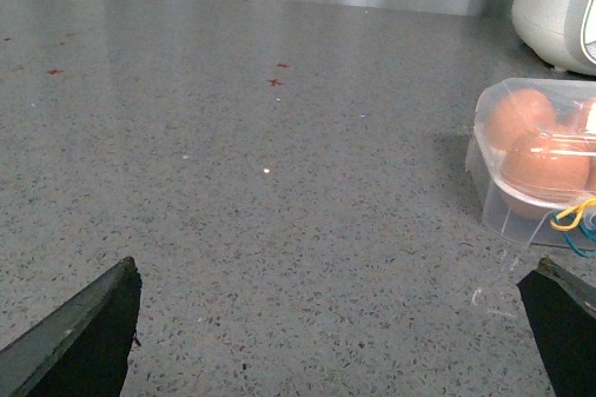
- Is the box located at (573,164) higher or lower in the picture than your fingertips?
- higher
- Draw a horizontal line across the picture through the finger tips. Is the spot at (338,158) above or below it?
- above
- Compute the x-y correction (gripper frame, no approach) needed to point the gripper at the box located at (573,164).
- right by 0.141 metres, down by 0.048 metres
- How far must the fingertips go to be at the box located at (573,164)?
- about 0.204 metres
